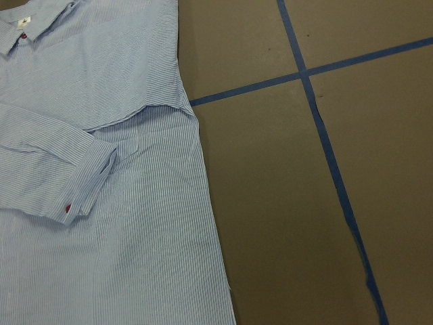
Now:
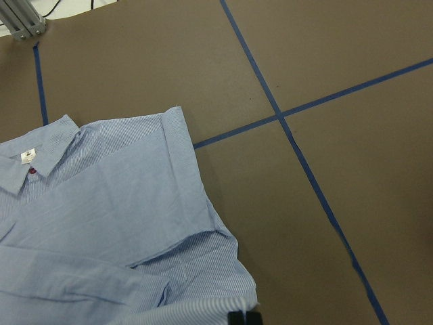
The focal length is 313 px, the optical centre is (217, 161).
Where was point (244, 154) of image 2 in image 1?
[249, 119]
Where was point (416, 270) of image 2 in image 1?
out of view
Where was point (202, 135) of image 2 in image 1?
[202, 90]
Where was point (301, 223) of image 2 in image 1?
[306, 215]
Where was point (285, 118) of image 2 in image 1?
[310, 77]
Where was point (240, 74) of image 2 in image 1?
[262, 18]
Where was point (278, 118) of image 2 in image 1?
[301, 76]
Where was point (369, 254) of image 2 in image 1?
[392, 271]
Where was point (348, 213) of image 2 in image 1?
[373, 212]
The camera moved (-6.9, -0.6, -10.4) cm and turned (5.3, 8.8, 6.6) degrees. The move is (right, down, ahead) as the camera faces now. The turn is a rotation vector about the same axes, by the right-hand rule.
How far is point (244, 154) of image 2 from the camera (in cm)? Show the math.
In image 1: (249, 119)
Lens distortion: small
Corrected for the turn = (249, 119) rotated by (-5.3, -8.8, -6.6) degrees = (197, 148)
Shift in x = 197 - 244 = -47 px
Pixels from centre = 197 - 217 = -20 px
Depth = (focal length * move right - pixels from centre * move ahead) / shift = (313 * (-6.9) - (-20) * (-10.4)) / (-47) = (-2159.7 - 208) / (-47) = -2367.7 / (-47) = 50.4 cm
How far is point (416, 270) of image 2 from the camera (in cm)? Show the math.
In image 1: out of view, so can't triangulate
Depth ~ 42.0 cm
